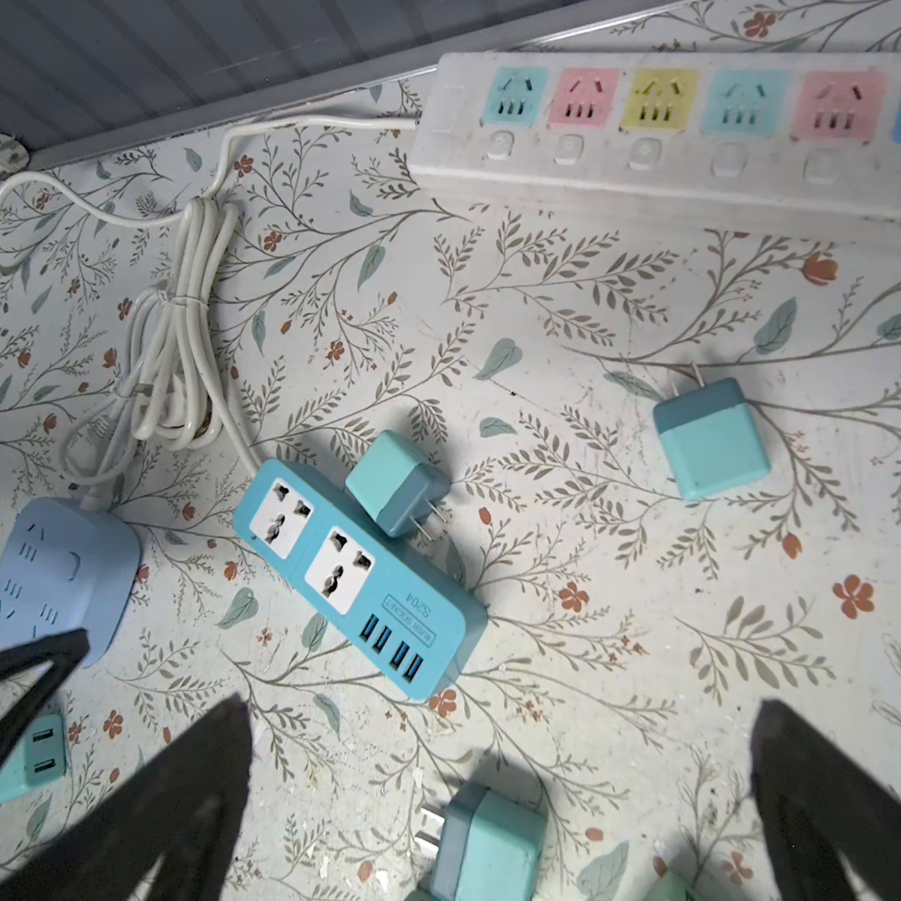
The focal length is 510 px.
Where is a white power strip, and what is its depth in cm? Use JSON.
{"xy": [866, 148], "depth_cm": 23.2}
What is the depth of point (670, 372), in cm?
27.1
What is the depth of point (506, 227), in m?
0.319
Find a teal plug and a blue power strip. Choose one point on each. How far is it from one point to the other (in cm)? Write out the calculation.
Teal plug: pixel (706, 426), depth ≈ 23.5 cm
Blue power strip: pixel (405, 614), depth ≈ 26.0 cm
Offset across the image ≈ 17.0 cm
Depth offset = 26.0 - 23.5 = 2.5 cm
Total distance = √(offset across the image² + depth offset²) = √(17.0² + 2.5²) = 17.2 cm
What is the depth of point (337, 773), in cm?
28.8
